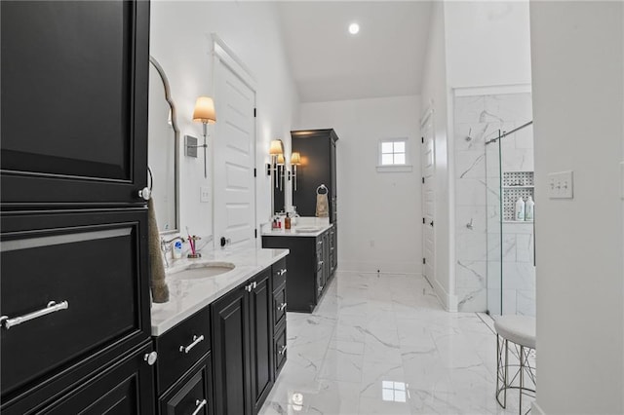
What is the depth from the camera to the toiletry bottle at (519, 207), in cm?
361.7
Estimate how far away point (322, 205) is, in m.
5.15
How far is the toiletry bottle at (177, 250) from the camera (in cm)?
206.4
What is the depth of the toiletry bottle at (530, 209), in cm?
360.5
